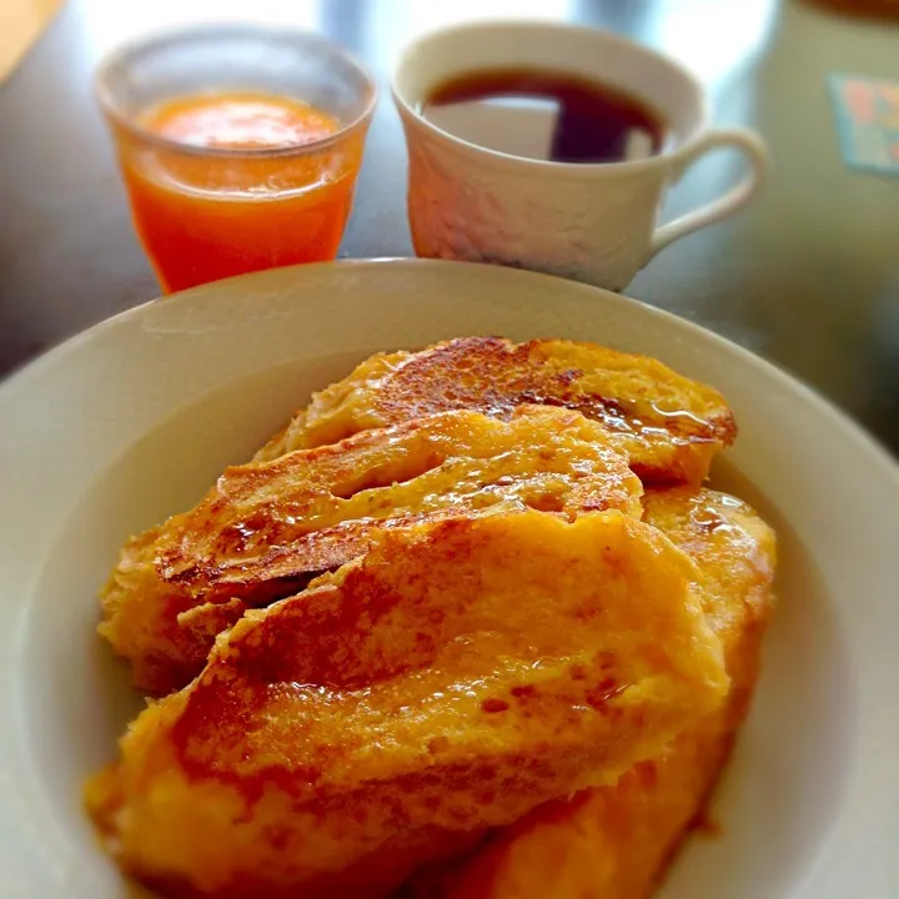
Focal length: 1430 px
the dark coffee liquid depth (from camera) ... 0.45 m
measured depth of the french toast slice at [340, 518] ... 0.34 m
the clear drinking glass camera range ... 0.39 m
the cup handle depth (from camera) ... 0.43 m
